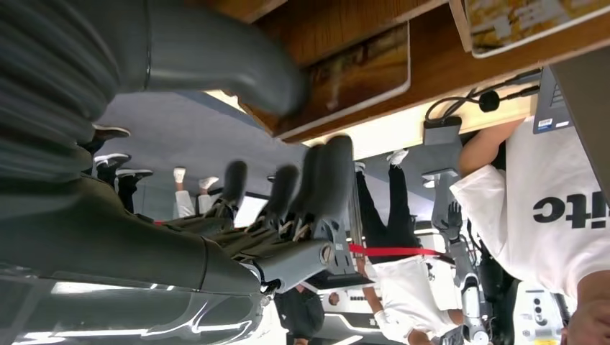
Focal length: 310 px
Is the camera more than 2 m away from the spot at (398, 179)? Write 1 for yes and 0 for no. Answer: 1
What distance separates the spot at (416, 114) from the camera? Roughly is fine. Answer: 0.4 m.
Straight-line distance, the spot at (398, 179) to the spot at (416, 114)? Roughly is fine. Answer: 2.3 m.
